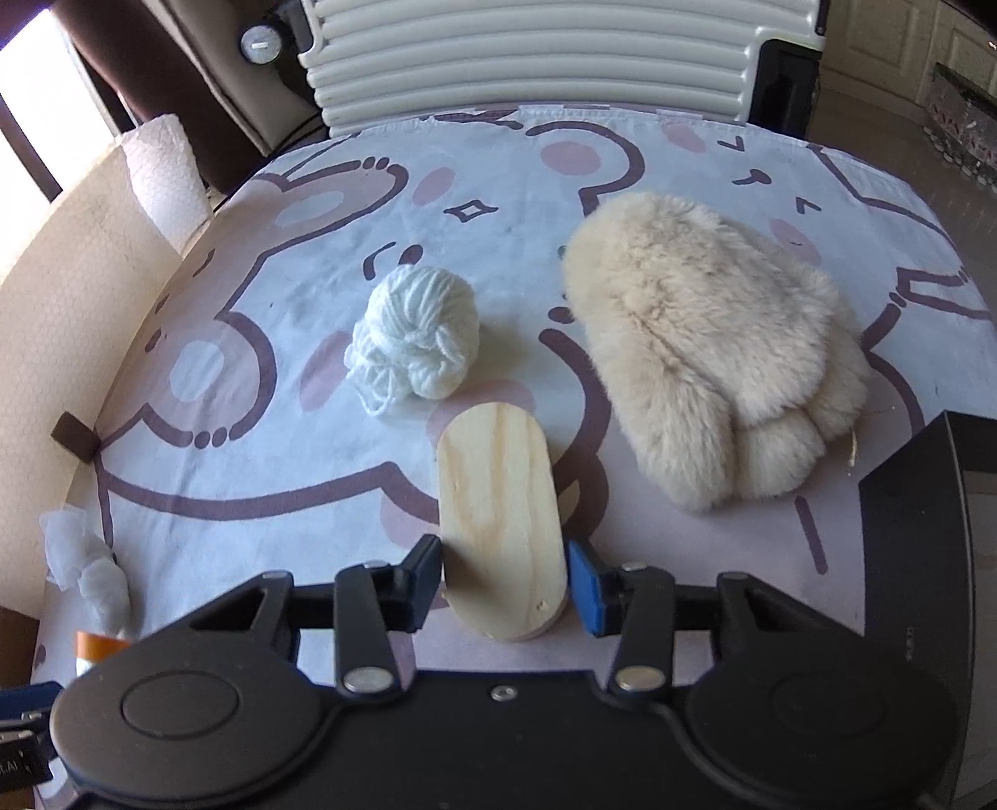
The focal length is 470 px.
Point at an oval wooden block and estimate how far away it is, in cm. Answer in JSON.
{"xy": [500, 524], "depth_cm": 14.2}
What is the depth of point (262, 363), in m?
0.26
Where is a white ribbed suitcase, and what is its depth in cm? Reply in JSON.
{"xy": [379, 60], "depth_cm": 31.7}
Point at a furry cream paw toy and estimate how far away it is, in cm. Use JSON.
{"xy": [728, 358], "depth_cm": 15.3}
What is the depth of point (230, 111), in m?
0.34
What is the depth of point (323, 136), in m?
0.42
